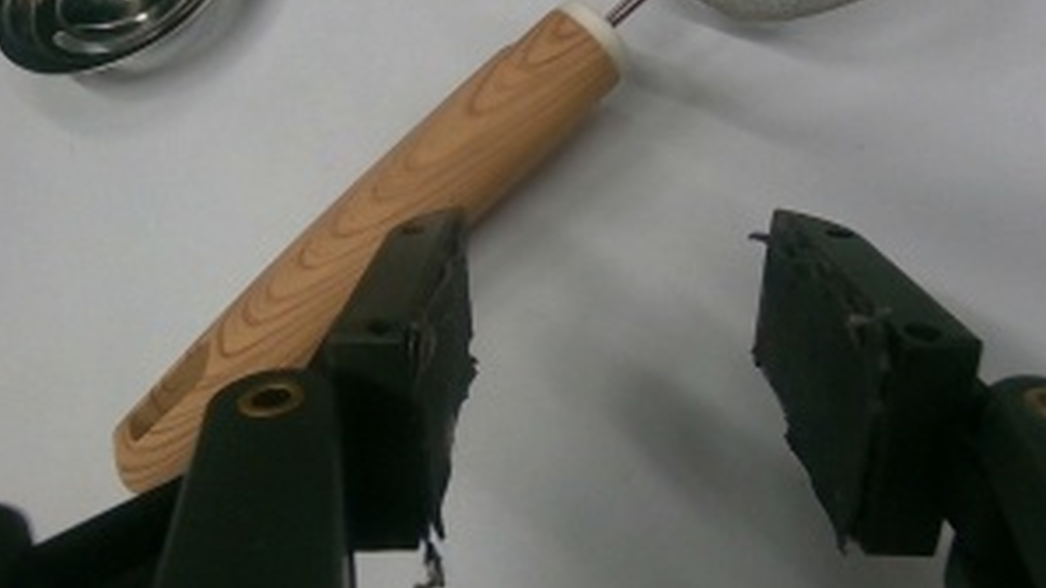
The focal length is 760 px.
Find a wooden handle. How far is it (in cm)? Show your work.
Location: (512, 110)
Edges: (120, 466), (606, 28)
Span in the image = sqrt((606 - 120)^2 + (466 - 28)^2) = 654 px
True span: about 11.9 cm
Depth = focal length * true span / span in the image = 760 * 11.9 / 654 = 13.8 cm
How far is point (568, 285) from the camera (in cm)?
14.9
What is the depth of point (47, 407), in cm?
16.5
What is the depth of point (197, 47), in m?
0.20
